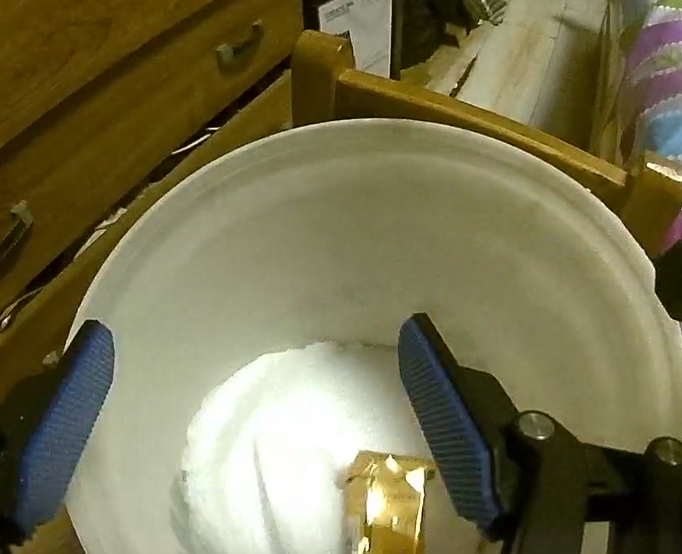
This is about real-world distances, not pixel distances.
Measured point to point, the spot at pixel (x=631, y=247) and the spot at pixel (x=635, y=104) are 30.8 cm apart.
From where the picture was taken, the spot at pixel (x=636, y=79) is about 43.2 cm away.
The distance between the camera and the spot at pixel (x=635, y=104) comes out to 41.7 cm.
The spot at pixel (x=475, y=178) sits 25.3 cm from the camera.
The distance between the camera and the spot at pixel (x=44, y=315) comes out to 56.5 cm.
The spot at pixel (x=631, y=247) is at a depth of 20.2 cm.
